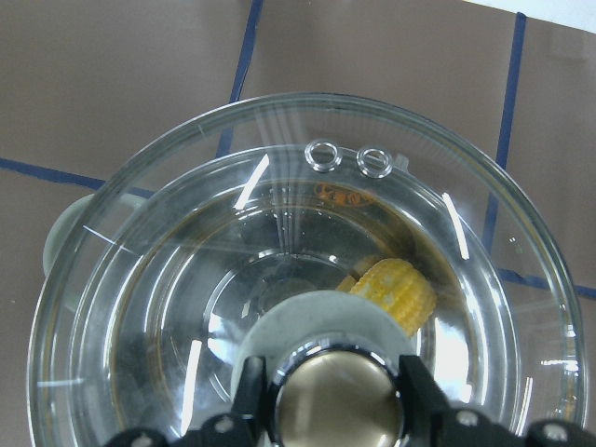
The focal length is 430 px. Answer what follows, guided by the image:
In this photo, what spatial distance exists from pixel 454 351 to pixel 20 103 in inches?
15.15

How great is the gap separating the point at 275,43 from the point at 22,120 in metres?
0.23

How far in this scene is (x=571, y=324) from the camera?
187 mm

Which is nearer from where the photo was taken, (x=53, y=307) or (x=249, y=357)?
(x=249, y=357)

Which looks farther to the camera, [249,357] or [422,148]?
[422,148]

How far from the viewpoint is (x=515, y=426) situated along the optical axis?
19.9 centimetres

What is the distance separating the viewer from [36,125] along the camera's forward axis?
0.36 meters

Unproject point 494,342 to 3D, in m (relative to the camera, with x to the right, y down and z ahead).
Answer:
(0.091, 0.056, 0.203)

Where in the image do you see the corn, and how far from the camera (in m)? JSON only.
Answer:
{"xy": [397, 288], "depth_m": 0.239}

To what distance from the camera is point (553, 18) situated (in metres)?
0.40

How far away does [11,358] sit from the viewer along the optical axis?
34.8 cm

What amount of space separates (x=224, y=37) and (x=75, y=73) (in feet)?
0.43

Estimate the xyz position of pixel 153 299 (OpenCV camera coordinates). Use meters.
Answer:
(-0.069, 0.036, 0.203)

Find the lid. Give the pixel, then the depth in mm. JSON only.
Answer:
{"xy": [467, 241], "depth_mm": 209}

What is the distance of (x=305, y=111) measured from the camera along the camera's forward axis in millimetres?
190

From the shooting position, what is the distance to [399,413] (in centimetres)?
13.1

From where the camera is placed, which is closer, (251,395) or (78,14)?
(251,395)

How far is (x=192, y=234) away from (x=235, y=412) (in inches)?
4.03

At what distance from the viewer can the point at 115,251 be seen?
187mm
